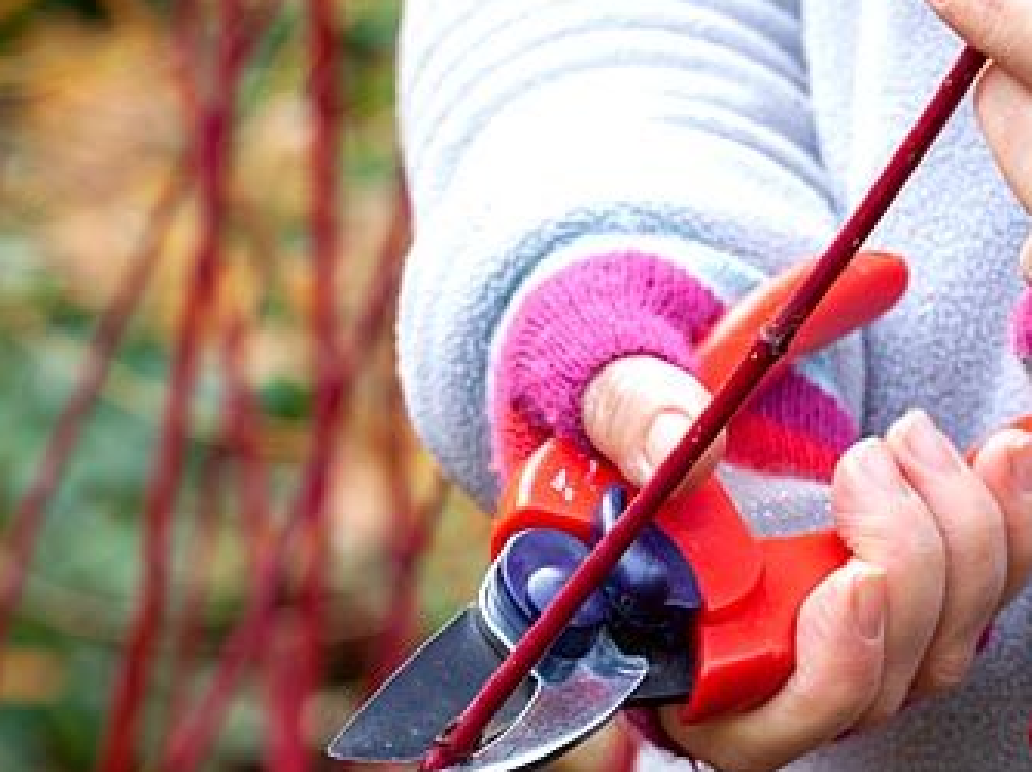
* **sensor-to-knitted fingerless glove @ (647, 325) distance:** 1026 mm
